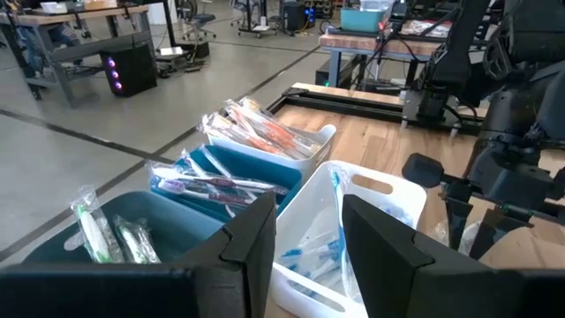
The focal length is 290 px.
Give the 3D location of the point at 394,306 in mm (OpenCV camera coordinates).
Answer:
(26, 34, 67)

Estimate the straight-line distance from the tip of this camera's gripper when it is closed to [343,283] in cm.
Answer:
23.0

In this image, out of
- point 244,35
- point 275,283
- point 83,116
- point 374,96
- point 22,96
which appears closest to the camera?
point 275,283

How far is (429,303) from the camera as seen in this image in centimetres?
5.3

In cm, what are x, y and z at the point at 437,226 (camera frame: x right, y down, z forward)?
(22.1, 9.4, 40.9)

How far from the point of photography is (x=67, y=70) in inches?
125.54

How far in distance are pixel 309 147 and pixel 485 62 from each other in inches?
10.72

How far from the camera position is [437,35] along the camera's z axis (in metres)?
1.524

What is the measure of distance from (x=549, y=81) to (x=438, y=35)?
1.513 m

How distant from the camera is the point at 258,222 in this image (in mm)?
80

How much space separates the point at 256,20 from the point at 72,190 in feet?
16.052

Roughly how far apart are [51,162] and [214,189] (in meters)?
2.384

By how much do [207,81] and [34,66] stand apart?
1764 millimetres

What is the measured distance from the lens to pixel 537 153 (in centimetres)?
30.7

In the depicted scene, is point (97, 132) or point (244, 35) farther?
point (244, 35)

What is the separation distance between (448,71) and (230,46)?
5090mm

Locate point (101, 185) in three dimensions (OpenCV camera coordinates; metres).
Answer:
(-1.204, 0.164, 1.872)

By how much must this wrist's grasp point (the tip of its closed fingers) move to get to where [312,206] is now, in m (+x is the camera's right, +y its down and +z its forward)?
(0.029, 0.042, 0.281)

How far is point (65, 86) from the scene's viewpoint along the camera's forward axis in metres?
2.864

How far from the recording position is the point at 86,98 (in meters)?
3.141

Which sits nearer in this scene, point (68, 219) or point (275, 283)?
point (275, 283)

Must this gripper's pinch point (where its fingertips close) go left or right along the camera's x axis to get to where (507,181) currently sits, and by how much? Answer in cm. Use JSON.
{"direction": "right", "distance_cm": 22.0}

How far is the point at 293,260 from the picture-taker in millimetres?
311

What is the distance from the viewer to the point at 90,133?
8.100 ft

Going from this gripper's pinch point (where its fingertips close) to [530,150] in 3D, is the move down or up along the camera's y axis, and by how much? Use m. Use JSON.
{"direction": "up", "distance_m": 0.030}

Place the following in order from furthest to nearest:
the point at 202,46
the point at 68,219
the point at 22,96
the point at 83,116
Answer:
1. the point at 202,46
2. the point at 22,96
3. the point at 83,116
4. the point at 68,219
